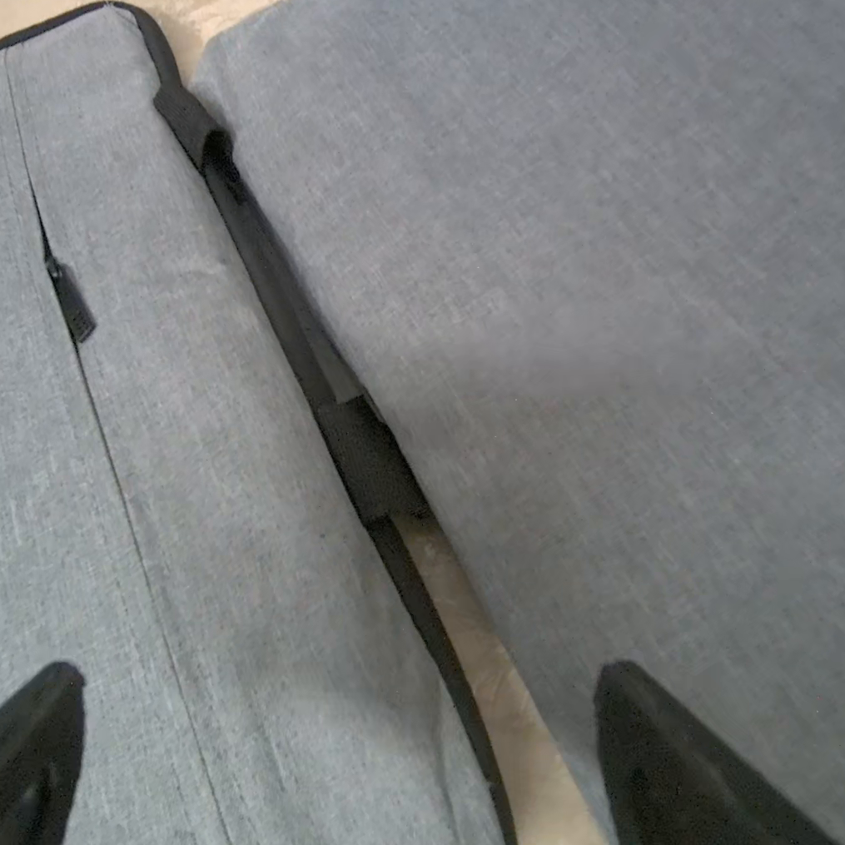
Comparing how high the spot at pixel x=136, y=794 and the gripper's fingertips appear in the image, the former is lower.
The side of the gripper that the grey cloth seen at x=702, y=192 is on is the right.
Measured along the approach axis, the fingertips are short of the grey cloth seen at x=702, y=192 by 11.8 centimeters.
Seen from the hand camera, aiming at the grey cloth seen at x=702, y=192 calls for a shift up.
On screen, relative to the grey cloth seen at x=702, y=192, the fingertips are lower.
